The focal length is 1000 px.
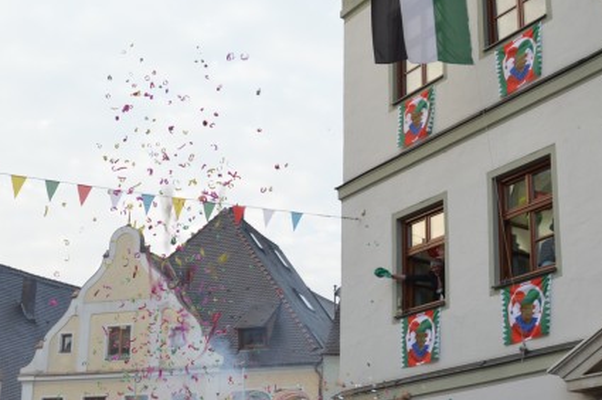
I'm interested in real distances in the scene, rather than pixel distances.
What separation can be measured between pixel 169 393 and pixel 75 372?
5274 mm

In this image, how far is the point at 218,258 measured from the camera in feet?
146

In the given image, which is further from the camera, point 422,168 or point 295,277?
point 295,277

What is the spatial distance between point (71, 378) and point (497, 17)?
3243 centimetres

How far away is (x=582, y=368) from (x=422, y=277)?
169 inches

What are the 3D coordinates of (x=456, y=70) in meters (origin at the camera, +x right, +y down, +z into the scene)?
(2.42, -2.00, 15.61)

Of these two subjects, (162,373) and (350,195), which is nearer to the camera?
(350,195)

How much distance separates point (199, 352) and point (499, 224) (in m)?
27.1

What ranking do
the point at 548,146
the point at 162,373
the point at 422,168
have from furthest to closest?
1. the point at 162,373
2. the point at 422,168
3. the point at 548,146

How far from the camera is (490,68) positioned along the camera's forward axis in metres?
14.9

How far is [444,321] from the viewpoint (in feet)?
48.9

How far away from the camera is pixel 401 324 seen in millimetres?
15894

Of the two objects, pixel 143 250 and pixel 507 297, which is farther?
pixel 143 250

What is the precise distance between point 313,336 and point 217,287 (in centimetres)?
568

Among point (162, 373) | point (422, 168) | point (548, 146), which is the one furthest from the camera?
point (162, 373)

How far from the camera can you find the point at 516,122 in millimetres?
14212

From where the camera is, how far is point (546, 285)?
13141 mm

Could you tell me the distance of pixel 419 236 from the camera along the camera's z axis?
53.0 ft

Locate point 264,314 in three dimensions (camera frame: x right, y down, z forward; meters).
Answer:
(-1.57, 4.87, 42.28)

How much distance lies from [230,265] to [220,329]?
359cm

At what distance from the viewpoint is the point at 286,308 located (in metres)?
42.5

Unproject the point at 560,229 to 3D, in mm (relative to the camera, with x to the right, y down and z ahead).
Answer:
(3417, 384, 13089)

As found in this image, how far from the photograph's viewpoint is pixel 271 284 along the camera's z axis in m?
43.8
